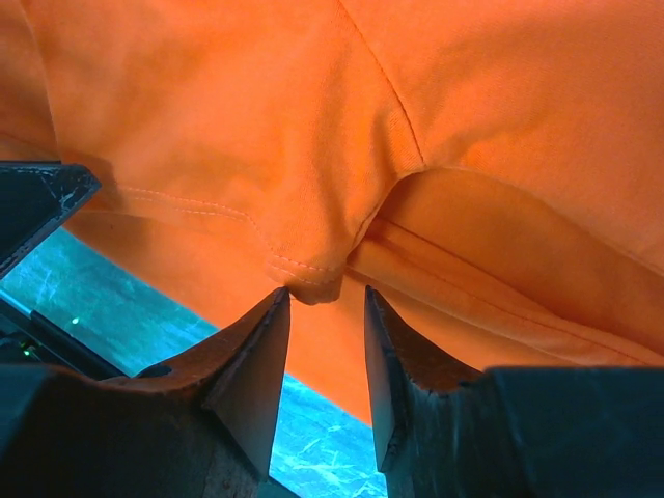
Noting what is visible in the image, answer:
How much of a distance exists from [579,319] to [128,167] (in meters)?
0.184

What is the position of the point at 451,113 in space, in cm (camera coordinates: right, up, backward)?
(3.0, 3.6, -10.9)

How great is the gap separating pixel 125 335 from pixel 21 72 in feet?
0.562

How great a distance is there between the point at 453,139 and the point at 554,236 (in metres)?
0.045

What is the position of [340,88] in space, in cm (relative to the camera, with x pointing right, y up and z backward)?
(0.0, 4.5, -11.6)

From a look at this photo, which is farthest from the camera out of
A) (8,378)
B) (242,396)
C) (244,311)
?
(244,311)

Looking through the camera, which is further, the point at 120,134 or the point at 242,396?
the point at 120,134

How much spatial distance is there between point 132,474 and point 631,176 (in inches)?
4.78

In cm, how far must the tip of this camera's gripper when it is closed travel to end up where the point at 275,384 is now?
3.9

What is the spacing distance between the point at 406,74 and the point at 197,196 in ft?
0.329

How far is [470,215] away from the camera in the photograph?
0.132 meters

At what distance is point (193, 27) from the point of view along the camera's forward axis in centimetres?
13.3

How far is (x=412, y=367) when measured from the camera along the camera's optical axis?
7.7 cm

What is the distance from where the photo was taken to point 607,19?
0.296ft

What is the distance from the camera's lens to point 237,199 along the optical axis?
0.520 feet

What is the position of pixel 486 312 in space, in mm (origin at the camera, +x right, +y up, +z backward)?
(47, -21, -130)

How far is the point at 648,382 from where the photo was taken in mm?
33

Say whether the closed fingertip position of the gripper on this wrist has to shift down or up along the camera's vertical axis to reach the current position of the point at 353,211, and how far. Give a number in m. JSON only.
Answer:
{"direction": "up", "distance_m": 0.030}

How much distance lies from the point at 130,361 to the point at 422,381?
290mm

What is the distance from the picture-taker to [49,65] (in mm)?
167

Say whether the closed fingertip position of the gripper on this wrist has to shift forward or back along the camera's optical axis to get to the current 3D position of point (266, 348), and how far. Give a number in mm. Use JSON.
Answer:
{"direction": "back", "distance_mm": 43}

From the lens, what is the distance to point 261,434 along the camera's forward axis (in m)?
0.102

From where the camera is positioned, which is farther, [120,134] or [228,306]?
[228,306]

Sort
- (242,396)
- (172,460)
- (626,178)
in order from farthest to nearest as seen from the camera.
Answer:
(626,178) > (242,396) > (172,460)

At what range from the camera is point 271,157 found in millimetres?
138

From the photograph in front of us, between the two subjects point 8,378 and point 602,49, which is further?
point 602,49

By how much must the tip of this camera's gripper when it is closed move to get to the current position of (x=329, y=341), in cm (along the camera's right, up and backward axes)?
(0.0, -2.6, -4.4)
